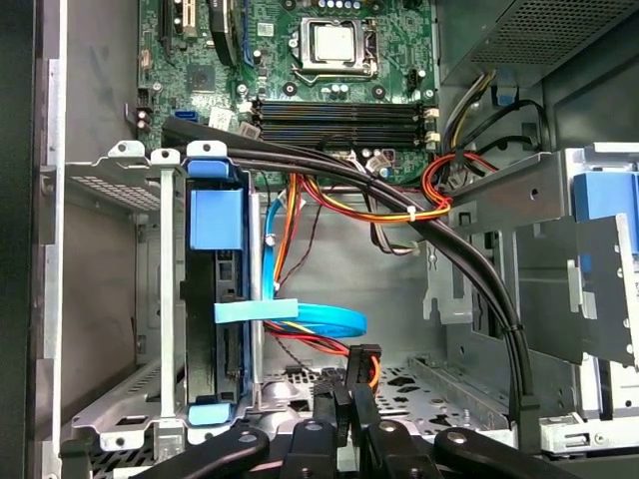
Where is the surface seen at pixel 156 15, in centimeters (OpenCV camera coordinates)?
(-13.4, -18.7, 31.9)

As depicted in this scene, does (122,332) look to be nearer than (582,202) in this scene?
No

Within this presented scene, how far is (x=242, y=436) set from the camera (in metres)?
0.102

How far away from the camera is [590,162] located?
191 mm

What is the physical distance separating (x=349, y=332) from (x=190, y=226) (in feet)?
0.321

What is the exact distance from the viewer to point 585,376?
0.606 ft

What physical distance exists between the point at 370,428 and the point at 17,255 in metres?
0.143

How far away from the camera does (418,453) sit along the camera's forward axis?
95 mm

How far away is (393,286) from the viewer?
344 mm

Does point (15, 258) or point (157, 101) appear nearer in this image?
point (15, 258)

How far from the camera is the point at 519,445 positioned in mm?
172

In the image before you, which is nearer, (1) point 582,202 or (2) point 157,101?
(1) point 582,202

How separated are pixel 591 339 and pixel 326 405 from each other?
125 millimetres

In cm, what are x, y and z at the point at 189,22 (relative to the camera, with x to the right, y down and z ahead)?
(-10.4, -17.7, 31.1)

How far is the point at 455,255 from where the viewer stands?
23.7 centimetres

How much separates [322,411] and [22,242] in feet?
0.425

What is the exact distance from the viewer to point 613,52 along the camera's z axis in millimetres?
281
